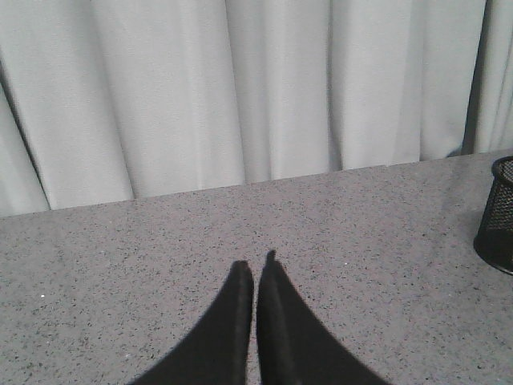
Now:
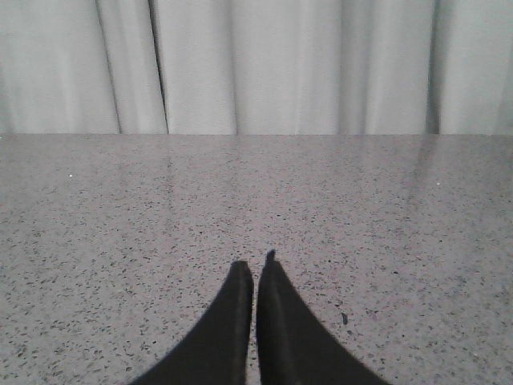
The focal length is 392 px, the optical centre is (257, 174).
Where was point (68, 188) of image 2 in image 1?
out of view
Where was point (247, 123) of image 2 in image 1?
[144, 181]
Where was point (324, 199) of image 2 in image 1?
hidden
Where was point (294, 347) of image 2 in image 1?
on the gripper
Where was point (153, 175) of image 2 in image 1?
[32, 302]
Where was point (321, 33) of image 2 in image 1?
[213, 89]
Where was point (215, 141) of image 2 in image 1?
[108, 218]
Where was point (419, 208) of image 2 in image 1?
[330, 315]
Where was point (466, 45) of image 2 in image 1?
[360, 86]
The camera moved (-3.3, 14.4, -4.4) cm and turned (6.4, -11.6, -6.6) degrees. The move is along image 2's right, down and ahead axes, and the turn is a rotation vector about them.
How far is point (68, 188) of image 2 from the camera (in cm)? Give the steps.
Match in image 1: out of view, so can't triangulate
Depth ≈ 41.5 cm
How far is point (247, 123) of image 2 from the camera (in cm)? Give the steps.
Match in image 1: (144, 181)
Lens distortion: small
Corrected for the turn = (144, 181) rotated by (-6.4, 11.6, 6.6) degrees = (223, 216)
Disparity in y = 216 − 123 = 93 px
Pixels from centre = 216 − 174 = 42 px
Depth = (focal length × move down − pixels from centre × move ahead) / disparity = (392 × 14.4 − 42 × (-4.4)) / 93 = (5644.8 − (-184.8)) / 93 = 5829.6 / 93 = 62.7 cm
